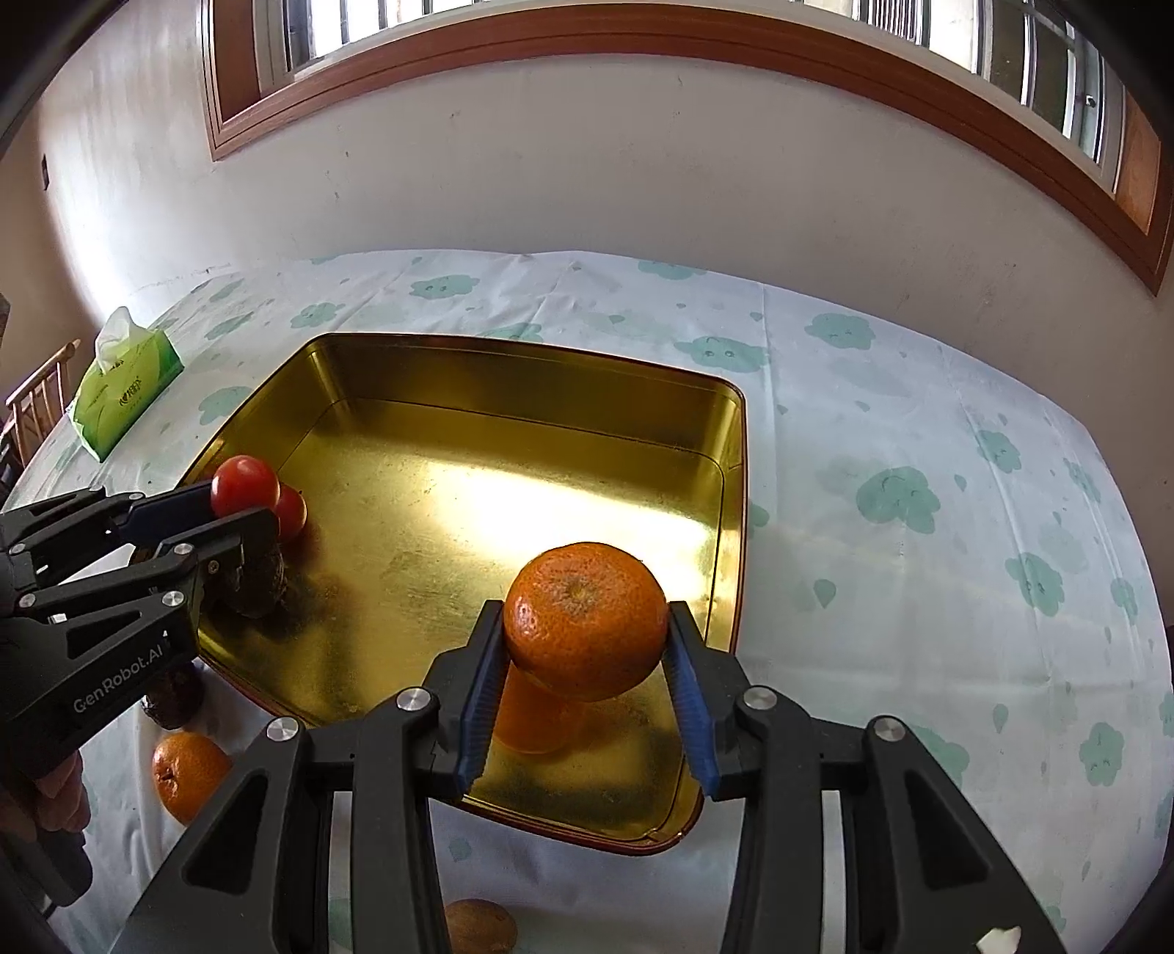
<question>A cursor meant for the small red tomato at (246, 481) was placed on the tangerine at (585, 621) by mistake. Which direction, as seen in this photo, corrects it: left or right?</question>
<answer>left</answer>
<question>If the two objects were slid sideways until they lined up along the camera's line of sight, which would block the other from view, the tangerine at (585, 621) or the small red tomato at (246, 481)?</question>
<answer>the tangerine</answer>
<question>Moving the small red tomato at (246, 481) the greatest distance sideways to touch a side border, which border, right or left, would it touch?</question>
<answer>right</answer>
